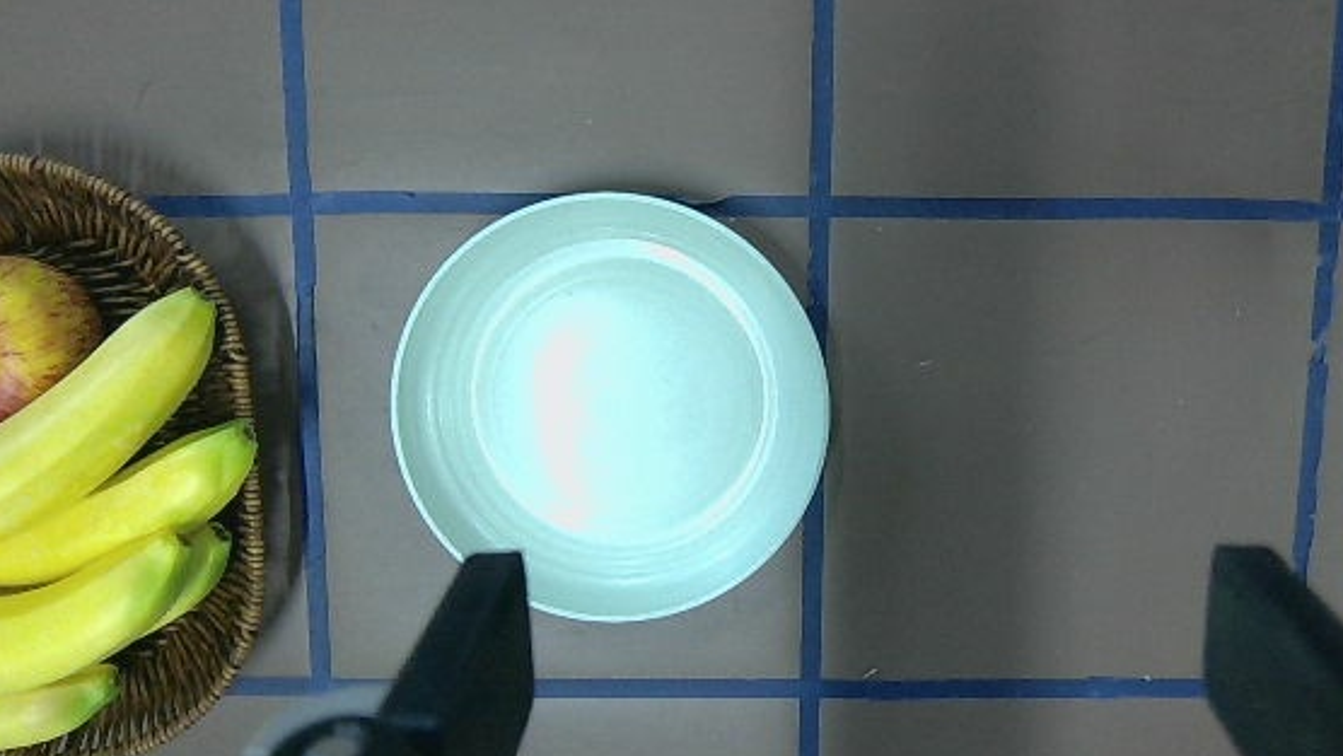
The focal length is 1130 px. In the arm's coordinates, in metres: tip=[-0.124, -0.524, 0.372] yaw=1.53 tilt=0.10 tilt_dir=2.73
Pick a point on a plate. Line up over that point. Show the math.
Plate: pixel (612, 392)
Spot straight below the gripper: (800, 293)
Offset right in the picture ≈ -0.088 m
Offset up in the picture ≈ -0.045 m
Picture right, in the arm's axes = (cos(yaw), sin(yaw)) = (cos(1.53), sin(1.53)) = (0.041, 0.999)
Picture up, in the arm's axes = (-sin(yaw), cos(yaw)) = (-0.999, 0.041)
Move = offset right × picture right + offset up × picture up = -0.088 × (0.041, 0.999) + (-0.045) × (-0.999, 0.041) = (0.041, -0.090) m
New position = tip + move = (-0.124, -0.524) + (0.041, -0.090) = (-0.083, -0.614) m
Distance to move = √(0.041² + (-0.090)²) = 0.099 m
Lined up before the move (within 0.02 m)? 0.099 ≥ 0.02, so no
